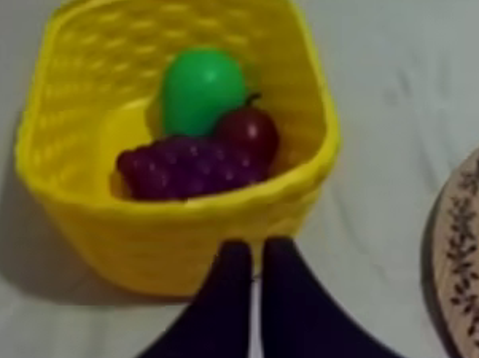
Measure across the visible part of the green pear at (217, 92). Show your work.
True size ≈ 6.7 cm
Edges: (161, 92), (249, 92)
Size in pixels = 249 − 161 = 88 px
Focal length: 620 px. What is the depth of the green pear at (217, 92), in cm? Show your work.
Depth = focal length × true size ÷ size in pixels = 620 × 6.7 ÷ 88 = 47.2 cm
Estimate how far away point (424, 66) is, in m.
0.57
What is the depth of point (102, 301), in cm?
38.2
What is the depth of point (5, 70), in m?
0.58
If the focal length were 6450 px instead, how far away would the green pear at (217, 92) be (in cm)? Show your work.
Depth = focal length × true size ÷ size in pixels = 6450 × 6.7 ÷ 88 = 491.1 cm
